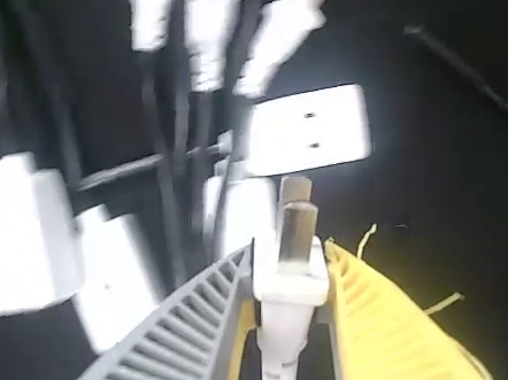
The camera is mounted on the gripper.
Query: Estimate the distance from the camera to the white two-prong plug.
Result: Roughly 11.5 cm
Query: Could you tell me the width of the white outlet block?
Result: Roughly 3.1 cm
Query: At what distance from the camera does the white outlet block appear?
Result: Roughly 21.2 cm
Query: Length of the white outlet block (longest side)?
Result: Roughly 5.2 cm
